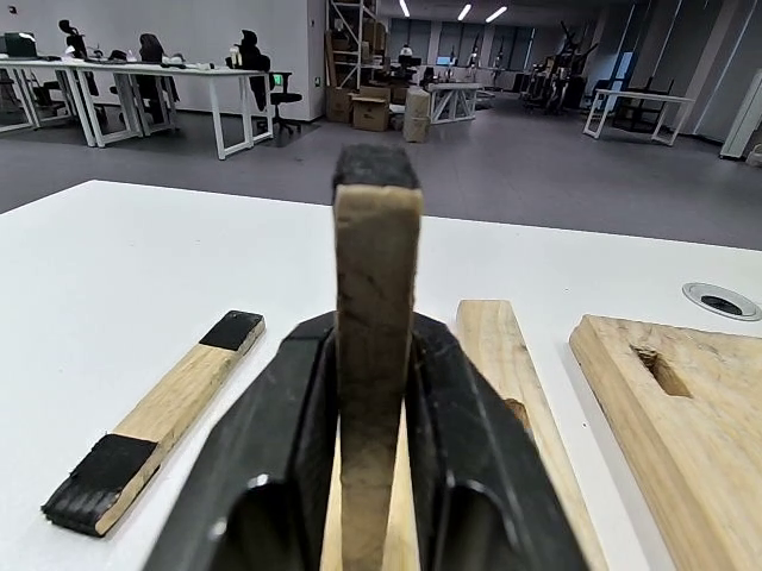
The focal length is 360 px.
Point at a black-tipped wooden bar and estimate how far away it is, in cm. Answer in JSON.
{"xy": [378, 263], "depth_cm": 5.9}
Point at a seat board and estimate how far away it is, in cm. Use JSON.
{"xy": [679, 416], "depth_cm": 16.9}
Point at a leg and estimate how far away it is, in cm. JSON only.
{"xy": [494, 345], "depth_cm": 21.2}
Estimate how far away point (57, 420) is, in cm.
17.6
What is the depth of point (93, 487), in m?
0.138
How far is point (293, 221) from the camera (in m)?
0.400
